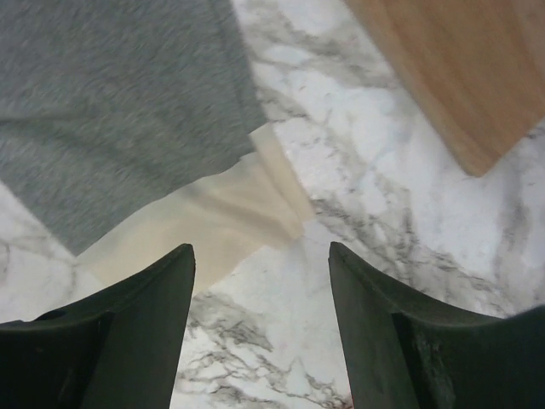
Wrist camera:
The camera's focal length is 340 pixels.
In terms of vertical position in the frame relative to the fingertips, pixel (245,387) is further down.
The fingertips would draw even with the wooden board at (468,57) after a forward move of 5.5 inches.
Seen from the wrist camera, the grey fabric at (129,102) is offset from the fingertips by 3.3 inches left.
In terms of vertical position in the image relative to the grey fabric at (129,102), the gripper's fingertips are further down.
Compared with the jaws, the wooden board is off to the right.
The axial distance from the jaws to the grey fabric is 4.0 inches.
